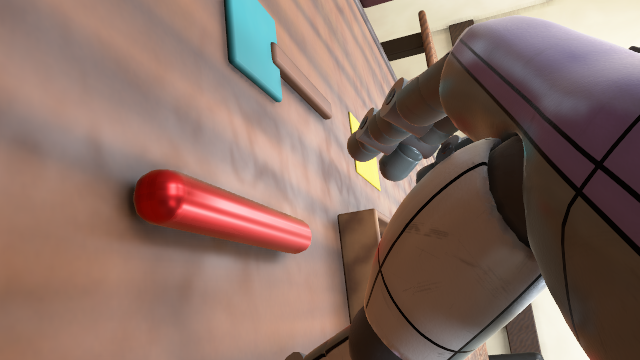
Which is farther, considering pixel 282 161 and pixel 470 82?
pixel 282 161

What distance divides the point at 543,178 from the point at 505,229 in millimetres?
13

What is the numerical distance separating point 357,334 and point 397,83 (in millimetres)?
98

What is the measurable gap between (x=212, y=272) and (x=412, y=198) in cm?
12.4

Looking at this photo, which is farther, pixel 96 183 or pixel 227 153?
pixel 227 153

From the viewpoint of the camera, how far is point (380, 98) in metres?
0.69

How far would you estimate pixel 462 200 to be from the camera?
0.287 feet

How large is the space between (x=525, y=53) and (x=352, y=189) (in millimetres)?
350

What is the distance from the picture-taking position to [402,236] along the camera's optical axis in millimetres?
96

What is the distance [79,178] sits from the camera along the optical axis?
0.14 metres

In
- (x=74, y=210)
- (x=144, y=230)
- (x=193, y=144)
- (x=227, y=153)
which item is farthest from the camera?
(x=227, y=153)

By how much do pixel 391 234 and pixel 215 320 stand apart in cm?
11.9

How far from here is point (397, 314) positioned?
0.324ft

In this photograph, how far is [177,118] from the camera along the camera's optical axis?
19.7 centimetres

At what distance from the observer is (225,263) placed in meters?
0.21

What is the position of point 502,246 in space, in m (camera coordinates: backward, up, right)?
(-0.085, -0.011, 0.030)

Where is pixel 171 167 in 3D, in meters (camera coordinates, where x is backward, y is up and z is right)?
(-0.187, 0.005, -0.054)

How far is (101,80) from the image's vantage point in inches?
6.27

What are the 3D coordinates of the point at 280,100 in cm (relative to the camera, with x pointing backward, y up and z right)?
(-30.0, 4.7, -2.3)

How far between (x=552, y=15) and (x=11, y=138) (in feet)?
14.66

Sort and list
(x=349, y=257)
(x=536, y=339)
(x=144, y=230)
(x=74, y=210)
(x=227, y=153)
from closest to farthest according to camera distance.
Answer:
1. (x=74, y=210)
2. (x=144, y=230)
3. (x=227, y=153)
4. (x=349, y=257)
5. (x=536, y=339)

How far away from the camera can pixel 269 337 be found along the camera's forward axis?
0.783ft

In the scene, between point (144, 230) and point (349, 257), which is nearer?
point (144, 230)
